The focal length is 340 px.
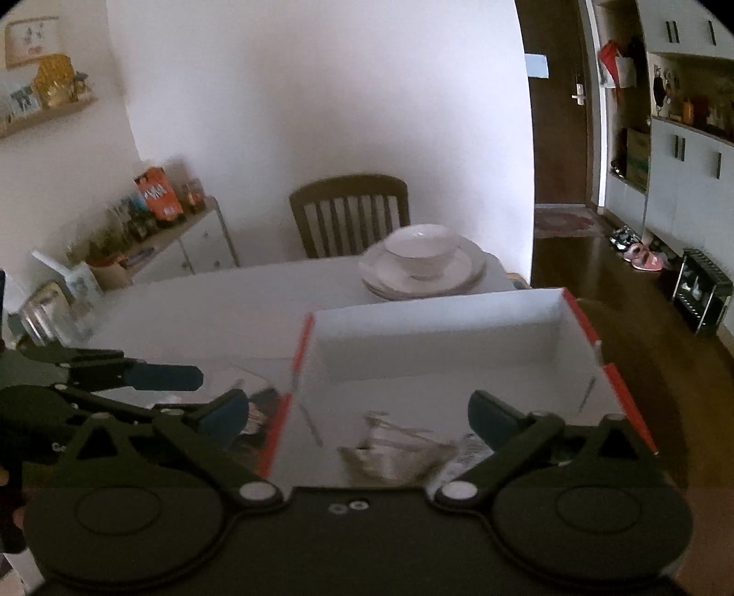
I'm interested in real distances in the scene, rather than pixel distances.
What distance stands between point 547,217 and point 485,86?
186.1 centimetres

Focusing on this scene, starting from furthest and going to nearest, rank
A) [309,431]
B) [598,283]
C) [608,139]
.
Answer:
[608,139] → [598,283] → [309,431]

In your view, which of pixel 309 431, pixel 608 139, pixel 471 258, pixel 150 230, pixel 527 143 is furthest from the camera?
pixel 608 139

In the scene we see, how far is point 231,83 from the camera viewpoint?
101.2 cm

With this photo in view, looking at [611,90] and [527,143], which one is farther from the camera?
[611,90]

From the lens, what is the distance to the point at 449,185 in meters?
1.187

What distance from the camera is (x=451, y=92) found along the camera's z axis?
97.0 centimetres

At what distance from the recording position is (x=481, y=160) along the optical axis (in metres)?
1.107

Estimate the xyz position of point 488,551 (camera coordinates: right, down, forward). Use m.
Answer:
(0.019, 0.036, 0.040)

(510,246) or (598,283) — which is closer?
(510,246)

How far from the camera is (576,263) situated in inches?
73.76

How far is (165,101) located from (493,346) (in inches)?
59.38

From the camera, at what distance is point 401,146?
3.677 ft

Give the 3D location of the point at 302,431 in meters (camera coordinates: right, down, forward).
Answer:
(-0.054, 0.107, 0.294)

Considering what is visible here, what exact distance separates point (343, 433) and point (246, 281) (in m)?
0.467

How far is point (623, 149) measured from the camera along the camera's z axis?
72.72 inches

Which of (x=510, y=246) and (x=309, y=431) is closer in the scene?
(x=309, y=431)

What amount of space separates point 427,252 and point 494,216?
0.882m

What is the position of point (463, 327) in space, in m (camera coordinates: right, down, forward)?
(0.110, 0.014, 0.359)

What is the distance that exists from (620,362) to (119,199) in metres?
1.638

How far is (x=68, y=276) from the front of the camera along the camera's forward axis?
74.3 cm

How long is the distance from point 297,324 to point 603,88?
2924mm

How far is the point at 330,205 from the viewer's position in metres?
1.263
